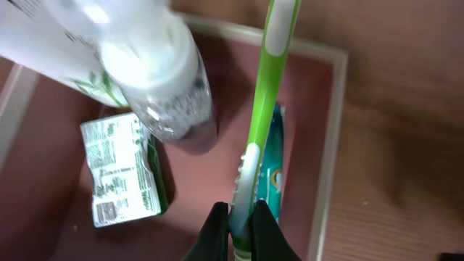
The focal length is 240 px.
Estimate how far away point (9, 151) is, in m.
0.14
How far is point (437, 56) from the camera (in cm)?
24.3
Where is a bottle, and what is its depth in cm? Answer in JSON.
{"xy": [150, 59], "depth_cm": 9.5}
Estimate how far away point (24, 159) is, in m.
0.15
